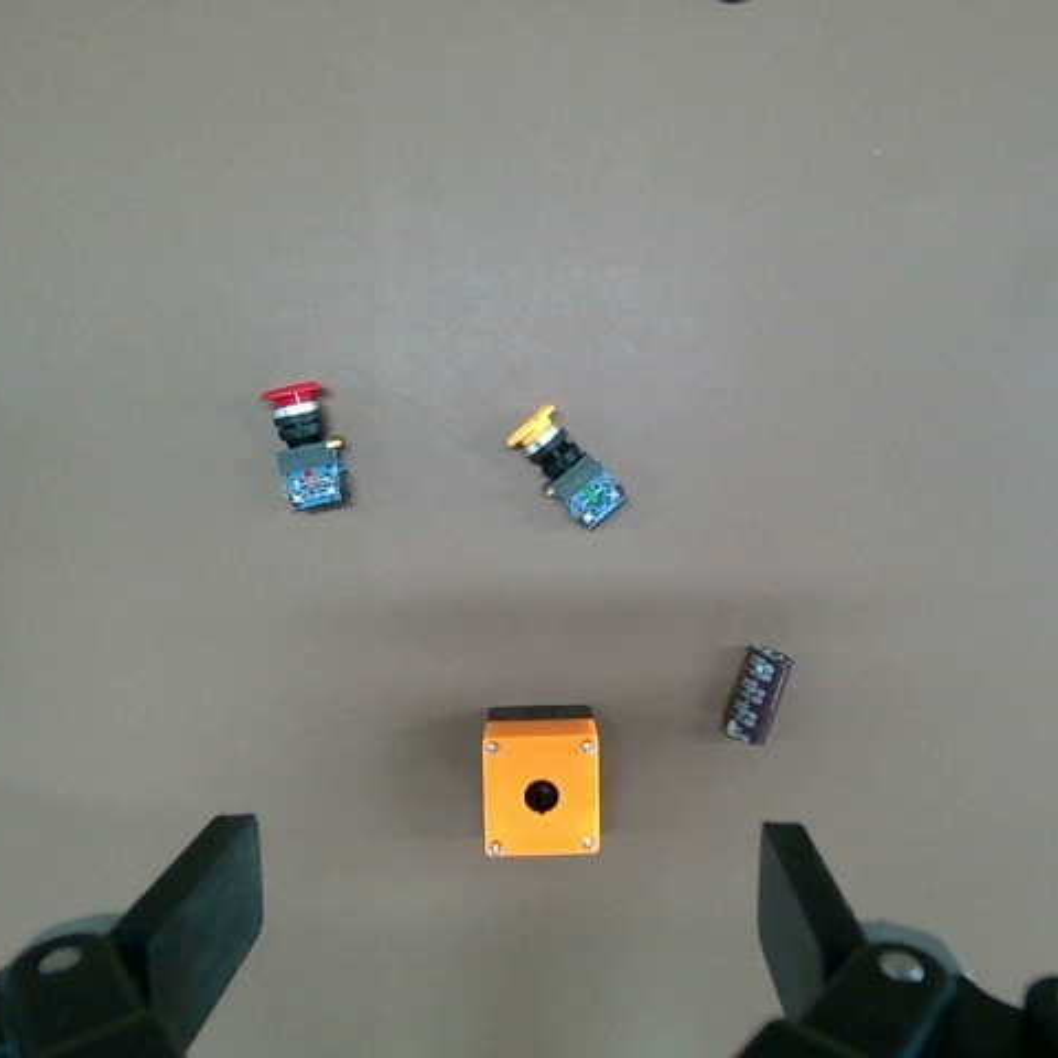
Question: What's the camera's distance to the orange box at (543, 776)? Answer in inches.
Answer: The orange box at (543, 776) sits about 20.9 in away.

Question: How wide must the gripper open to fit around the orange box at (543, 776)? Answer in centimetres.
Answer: I'd put it at 7.4 cm.

